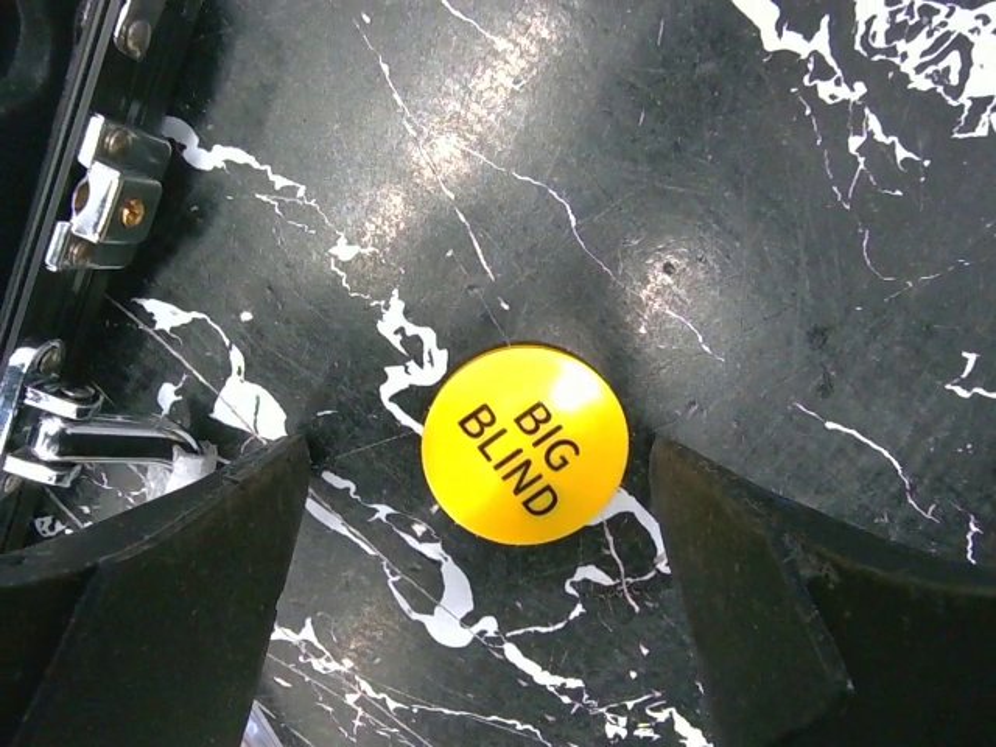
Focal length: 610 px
### Could a parallel gripper set to 8 cm close around the yellow button at pixel [526, 436]?
yes

### What's the depth to the yellow button at pixel [526, 436]?
about 14.6 cm

